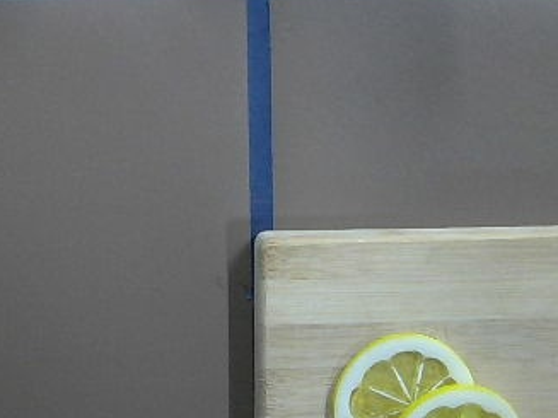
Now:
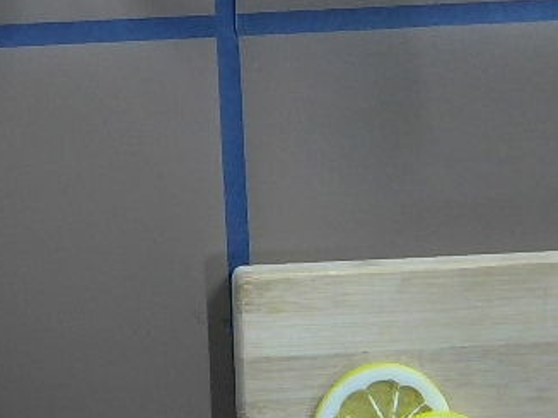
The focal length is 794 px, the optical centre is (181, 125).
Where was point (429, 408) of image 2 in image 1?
[453, 381]
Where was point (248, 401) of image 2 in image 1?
[268, 369]
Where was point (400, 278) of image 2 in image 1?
[428, 248]
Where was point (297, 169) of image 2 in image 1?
[325, 133]
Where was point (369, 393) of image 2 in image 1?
[393, 364]
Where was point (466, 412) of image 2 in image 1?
[491, 386]
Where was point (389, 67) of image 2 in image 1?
[424, 30]
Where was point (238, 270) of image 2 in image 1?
[261, 235]
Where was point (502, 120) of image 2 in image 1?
[538, 89]
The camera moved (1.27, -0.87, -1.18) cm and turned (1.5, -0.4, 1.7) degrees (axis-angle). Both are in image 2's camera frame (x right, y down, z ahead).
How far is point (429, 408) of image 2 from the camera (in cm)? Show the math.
In image 1: (453, 381)
Lens distortion: small
With the camera's turn undone = (453, 381) rotated by (-1.5, 0.4, -1.7) degrees = (469, 396)
Shift in x = 469 - 429 = 40 px
Pixels from centre = 469 - 181 = 288 px
Depth = (focal length * move right - pixels from centre * move ahead) / shift = (794 * 1.27 - 288 * (-1.18)) / 40 = (1008.38 - (-339.84)) / 40 = 1348.22 / 40 = 33.7 cm
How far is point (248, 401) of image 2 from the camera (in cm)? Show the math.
In image 1: (268, 369)
Lens distortion: small
With the camera's turn undone = (268, 369) rotated by (-1.5, 0.4, -1.7) degrees = (282, 389)
Shift in x = 282 - 248 = 34 px
Pixels from centre = 282 - 181 = 101 px
Depth = (focal length * move right - pixels from centre * move ahead) / shift = (794 * 1.27 - 101 * (-1.18)) / 34 = (1008.38 - (-119.18)) / 34 = 1127.56 / 34 = 33.2 cm
